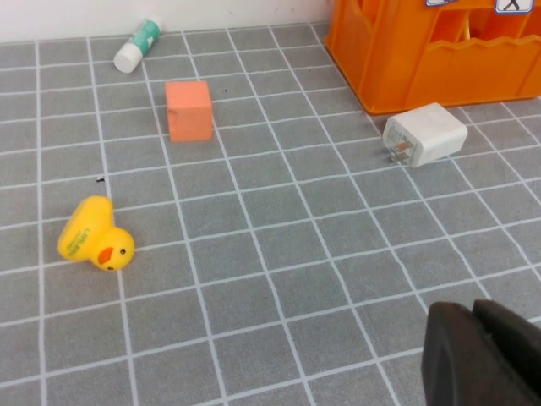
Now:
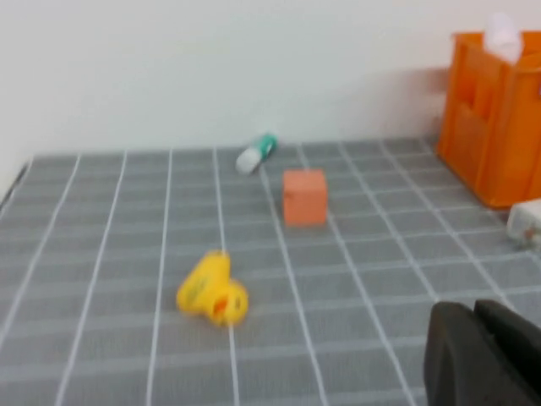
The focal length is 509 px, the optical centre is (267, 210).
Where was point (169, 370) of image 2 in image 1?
[59, 322]
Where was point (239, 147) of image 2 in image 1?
[116, 36]
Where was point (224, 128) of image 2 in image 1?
[96, 13]
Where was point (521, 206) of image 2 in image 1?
[396, 119]
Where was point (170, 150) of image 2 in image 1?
[36, 42]
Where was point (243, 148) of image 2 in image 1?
[121, 39]
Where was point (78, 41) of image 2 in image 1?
out of view
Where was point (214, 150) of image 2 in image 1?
[87, 40]
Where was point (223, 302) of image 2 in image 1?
[108, 252]
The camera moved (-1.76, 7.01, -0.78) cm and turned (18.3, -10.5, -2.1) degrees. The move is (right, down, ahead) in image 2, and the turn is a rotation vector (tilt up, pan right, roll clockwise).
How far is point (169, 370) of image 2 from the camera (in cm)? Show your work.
Same point in image 1: (59, 322)
Lens distortion: small
Without the rotation = (59, 322) rotated by (-18.3, 10.5, 2.1) degrees = (136, 492)
Disparity in y = 492 − 370 = 122 px
Pixels from centre = 492 − 210 = 282 px
Depth = (focal length × move down − pixels from centre × move ahead) ÷ disparity = (509 × 7.01 − 282 × (-0.78)) ÷ 122 = (3568.09 − (-219.96)) ÷ 122 = 3788.05 ÷ 122 = 31.0 cm
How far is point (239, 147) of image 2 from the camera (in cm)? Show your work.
Same point in image 1: (116, 36)
Lens distortion: small
Without the rotation = (116, 36) rotated by (-18.3, 10.5, 2.1) degrees = (222, 205)
Disparity in y = 205 − 147 = 58 px
Pixels from centre = 205 − 210 = -5 px
Depth = (focal length × move down − pixels from centre × move ahead) ÷ disparity = (509 × 7.01 − (-5) × (-0.78)) ÷ 58 = (3568.09 − 3.9) ÷ 58 = 3564.19 ÷ 58 = 61.5 cm
